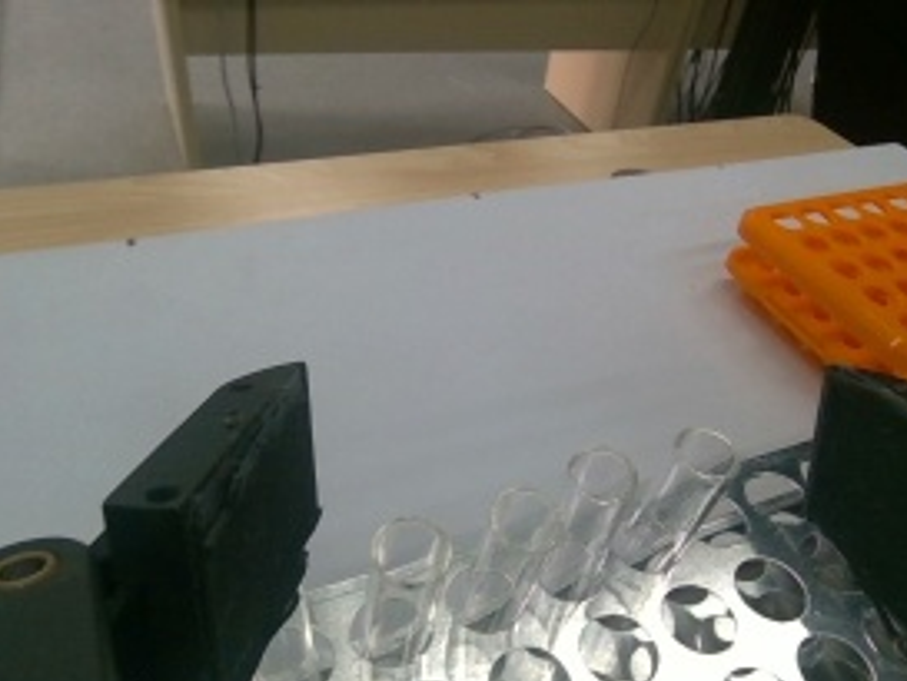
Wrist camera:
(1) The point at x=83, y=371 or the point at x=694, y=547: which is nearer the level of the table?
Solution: point at x=83, y=371
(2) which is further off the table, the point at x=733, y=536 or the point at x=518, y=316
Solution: point at x=733, y=536
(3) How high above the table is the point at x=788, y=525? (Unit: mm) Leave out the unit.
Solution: 73
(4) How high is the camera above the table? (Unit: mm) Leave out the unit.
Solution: 226
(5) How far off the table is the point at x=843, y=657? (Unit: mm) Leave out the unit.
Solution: 73
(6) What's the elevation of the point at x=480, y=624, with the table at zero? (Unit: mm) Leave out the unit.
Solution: 73
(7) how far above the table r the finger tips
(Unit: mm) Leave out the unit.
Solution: 148
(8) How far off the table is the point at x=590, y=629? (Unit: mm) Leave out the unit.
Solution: 73
